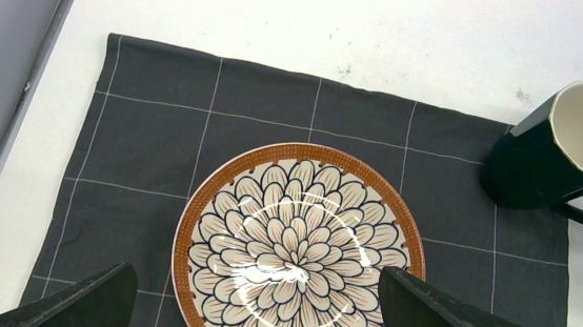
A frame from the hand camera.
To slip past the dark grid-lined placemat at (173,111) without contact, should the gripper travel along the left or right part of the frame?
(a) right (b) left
(a) right
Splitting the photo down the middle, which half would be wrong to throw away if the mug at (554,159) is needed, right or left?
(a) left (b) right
(b) right
